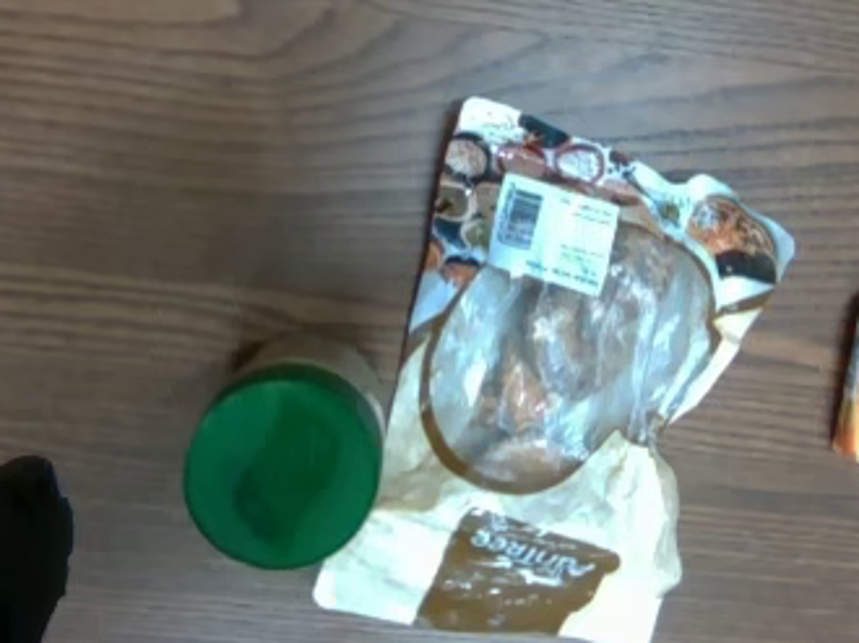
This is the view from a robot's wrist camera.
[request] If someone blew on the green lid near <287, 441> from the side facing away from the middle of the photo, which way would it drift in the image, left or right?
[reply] right
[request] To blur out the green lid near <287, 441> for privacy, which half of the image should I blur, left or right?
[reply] left
